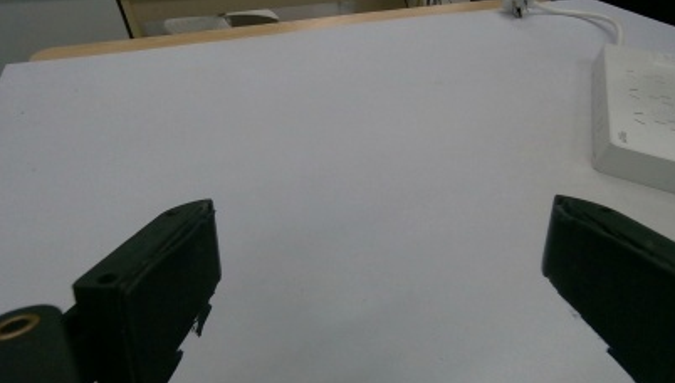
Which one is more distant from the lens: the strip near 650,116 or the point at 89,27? the point at 89,27
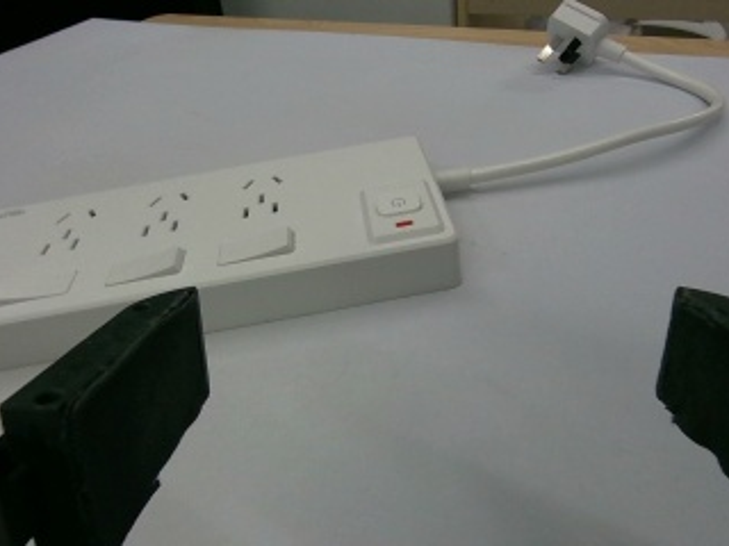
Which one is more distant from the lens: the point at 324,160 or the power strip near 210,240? the point at 324,160
